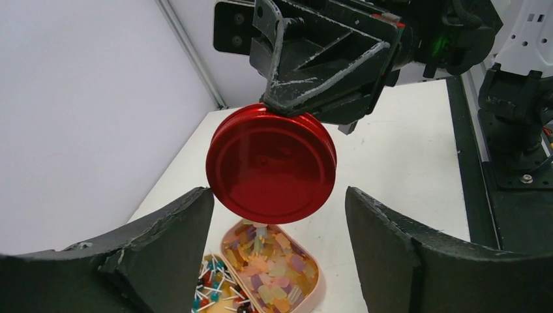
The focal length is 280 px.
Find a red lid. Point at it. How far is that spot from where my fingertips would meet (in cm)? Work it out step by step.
Where the fingertips would meet: pixel (277, 194), depth ≈ 14.9 cm
Red lid: pixel (271, 153), depth ≈ 13.3 cm
Forward = object depth - fingertip depth = 13.3 - 14.9 = -1.6 cm
Right of the fingertips ≈ -0.3 cm
Down from the fingertips ≈ -2.1 cm
Total distance = sqrt(forward^2 + right^2 + down^2) = sqrt((-1.6)^2 + (-0.3)^2 + (-2.1)^2) = 2.7 cm
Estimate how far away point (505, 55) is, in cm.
37.8
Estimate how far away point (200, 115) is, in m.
0.92
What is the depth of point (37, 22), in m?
0.52
